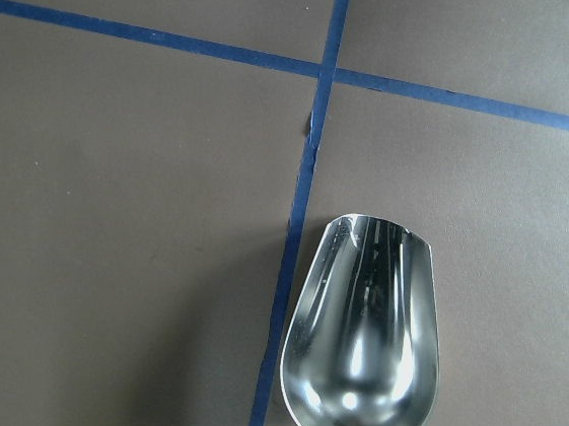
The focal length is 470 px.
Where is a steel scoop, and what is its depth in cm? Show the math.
Location: (361, 345)
Opposite edges: (286, 334), (437, 334)
Span in the image = 437 - 286 = 151 px
True span ≈ 9.9 cm
Depth = focal length × true span / span in the image = 470 × 9.9 / 151 = 30.8 cm
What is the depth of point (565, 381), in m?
0.329
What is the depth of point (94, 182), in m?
0.322
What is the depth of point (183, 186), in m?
0.323
